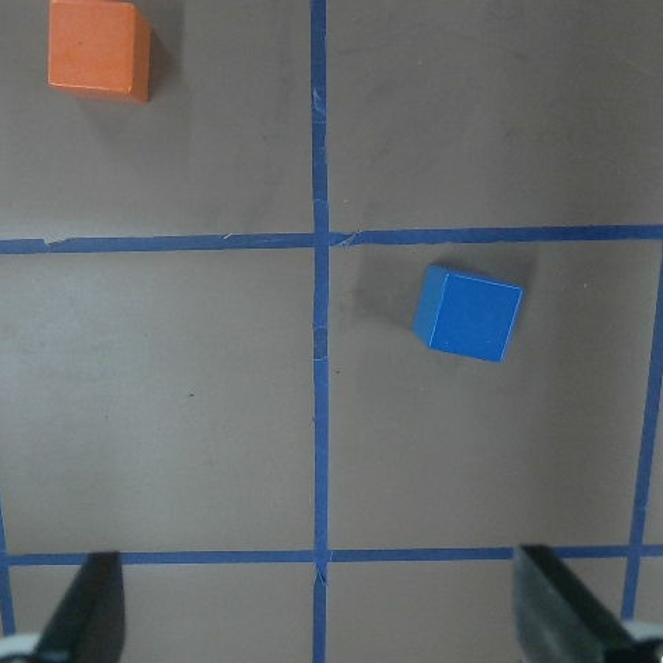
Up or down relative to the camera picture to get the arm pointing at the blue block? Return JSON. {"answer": "up"}
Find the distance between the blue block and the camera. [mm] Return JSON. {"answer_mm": 395}
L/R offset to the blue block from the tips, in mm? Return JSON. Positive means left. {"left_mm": -111}
